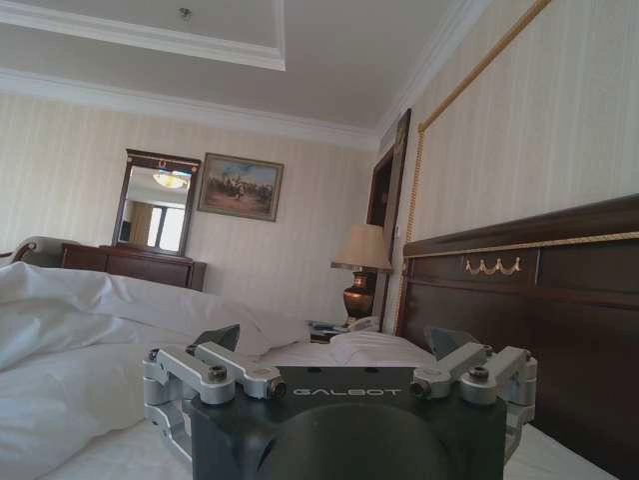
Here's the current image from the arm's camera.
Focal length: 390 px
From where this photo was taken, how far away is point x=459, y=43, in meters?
2.07 meters.
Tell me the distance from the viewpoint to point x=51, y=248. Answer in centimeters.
325 centimeters.
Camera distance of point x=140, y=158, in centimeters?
383 centimeters.
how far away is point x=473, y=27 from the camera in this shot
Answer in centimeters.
190 centimeters.
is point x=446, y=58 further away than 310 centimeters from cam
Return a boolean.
False
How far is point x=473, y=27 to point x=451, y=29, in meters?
0.32 meters.
